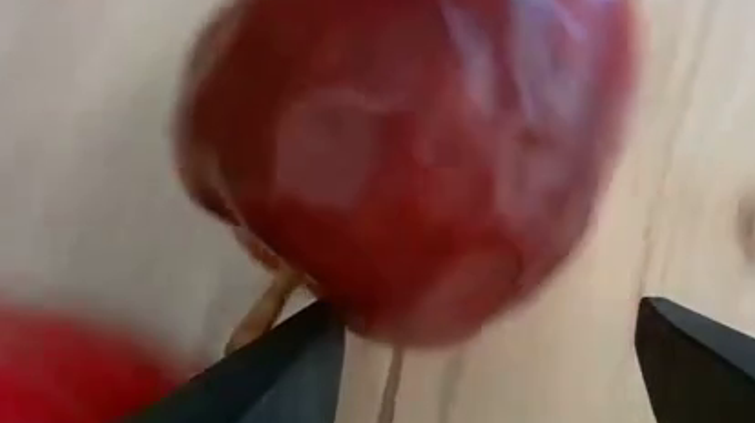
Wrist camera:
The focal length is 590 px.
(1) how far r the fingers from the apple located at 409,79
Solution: 5.0 centimeters
